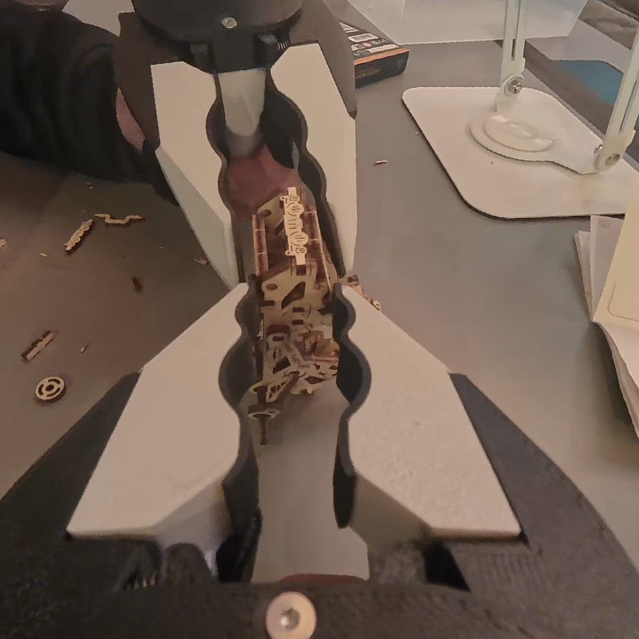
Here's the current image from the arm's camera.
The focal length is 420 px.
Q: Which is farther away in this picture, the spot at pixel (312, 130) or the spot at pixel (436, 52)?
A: spot at pixel (436, 52)
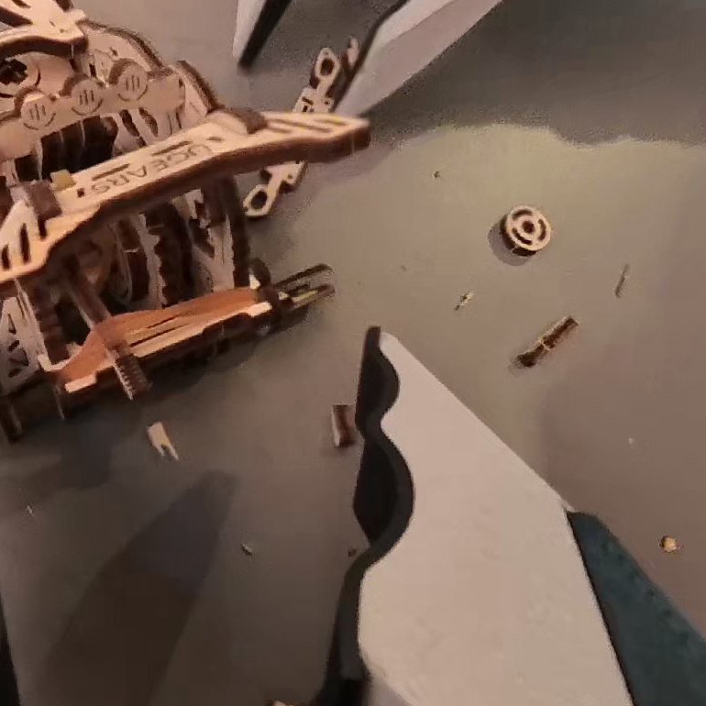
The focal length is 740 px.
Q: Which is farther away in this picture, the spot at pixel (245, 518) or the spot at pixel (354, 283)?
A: spot at pixel (354, 283)
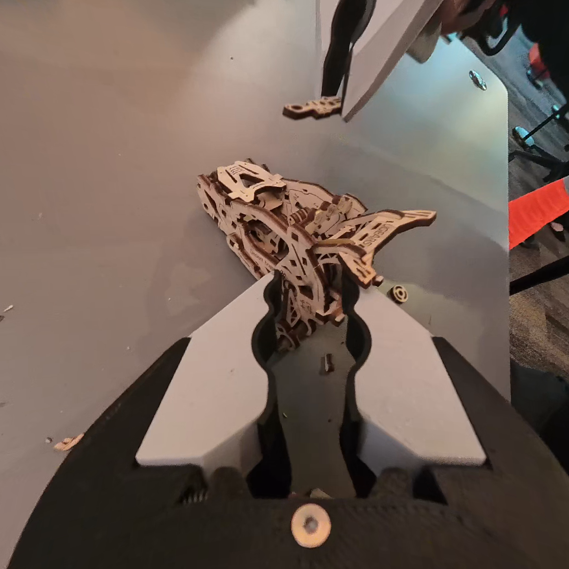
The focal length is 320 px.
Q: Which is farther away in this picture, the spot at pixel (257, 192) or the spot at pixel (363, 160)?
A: spot at pixel (363, 160)
